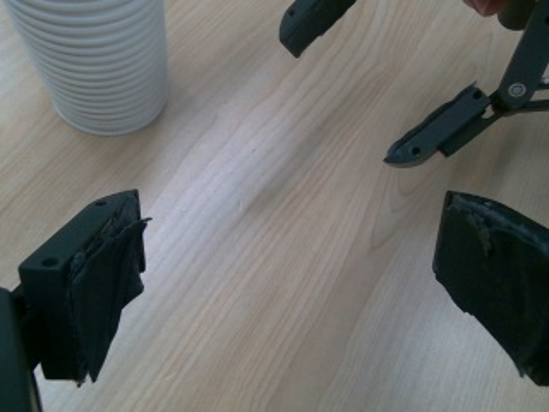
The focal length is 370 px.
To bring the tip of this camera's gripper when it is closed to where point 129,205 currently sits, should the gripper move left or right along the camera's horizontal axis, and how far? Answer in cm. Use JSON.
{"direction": "left", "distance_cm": 3.9}

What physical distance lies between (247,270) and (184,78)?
0.14 meters

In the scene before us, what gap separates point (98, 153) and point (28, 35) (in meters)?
0.07

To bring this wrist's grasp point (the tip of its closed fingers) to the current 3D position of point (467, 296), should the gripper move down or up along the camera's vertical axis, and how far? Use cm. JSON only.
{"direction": "down", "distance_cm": 1.9}

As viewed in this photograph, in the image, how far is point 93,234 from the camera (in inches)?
2.88

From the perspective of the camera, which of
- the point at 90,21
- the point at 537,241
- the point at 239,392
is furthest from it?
the point at 239,392

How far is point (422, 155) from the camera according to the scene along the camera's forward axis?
139 mm

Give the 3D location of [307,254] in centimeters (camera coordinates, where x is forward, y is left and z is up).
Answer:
(21.7, -1.9, -2.8)

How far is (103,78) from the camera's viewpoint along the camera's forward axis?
18.0cm

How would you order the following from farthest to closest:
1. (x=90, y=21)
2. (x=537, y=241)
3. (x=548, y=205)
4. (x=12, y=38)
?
(x=548, y=205), (x=12, y=38), (x=90, y=21), (x=537, y=241)

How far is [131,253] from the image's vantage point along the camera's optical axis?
0.09m

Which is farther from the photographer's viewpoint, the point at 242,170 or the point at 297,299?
the point at 242,170

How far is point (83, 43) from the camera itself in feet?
0.52

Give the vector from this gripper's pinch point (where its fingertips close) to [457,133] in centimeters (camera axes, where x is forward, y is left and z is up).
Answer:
(2.7, -6.3, 2.9)

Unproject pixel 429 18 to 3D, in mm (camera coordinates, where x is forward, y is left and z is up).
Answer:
(334, -136, 165)

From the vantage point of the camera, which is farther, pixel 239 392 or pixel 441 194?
pixel 441 194

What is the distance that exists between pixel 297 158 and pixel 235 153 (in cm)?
4.0

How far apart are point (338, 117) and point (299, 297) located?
13.1cm

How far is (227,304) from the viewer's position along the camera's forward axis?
0.640 ft

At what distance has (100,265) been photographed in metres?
0.07

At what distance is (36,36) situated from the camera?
0.525 feet

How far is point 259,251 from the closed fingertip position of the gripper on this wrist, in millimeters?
103

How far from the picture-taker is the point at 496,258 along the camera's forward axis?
0.08m

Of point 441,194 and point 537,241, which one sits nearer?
point 537,241

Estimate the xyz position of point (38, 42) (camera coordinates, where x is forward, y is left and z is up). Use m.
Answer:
(0.162, 0.108, 0.075)

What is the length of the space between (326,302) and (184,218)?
0.09 m

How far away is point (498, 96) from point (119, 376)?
0.641ft
